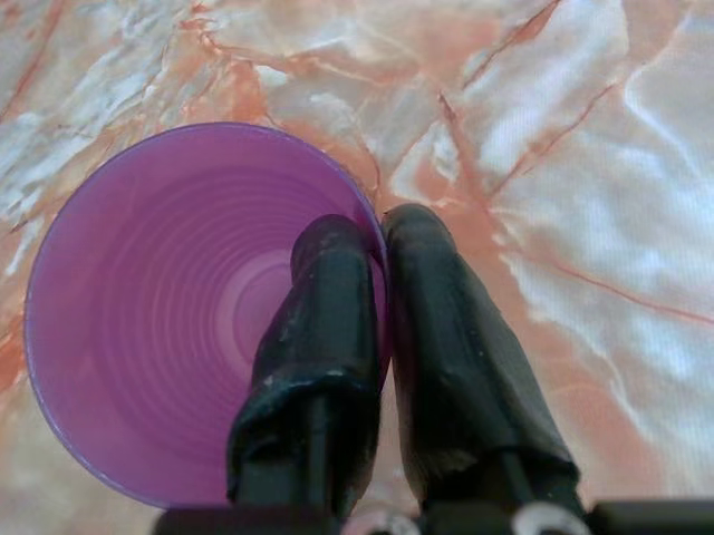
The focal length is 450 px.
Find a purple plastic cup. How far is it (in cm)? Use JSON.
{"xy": [160, 281], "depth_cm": 13.2}
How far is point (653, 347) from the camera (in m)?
0.125
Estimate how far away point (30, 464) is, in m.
0.170
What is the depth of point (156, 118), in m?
0.261
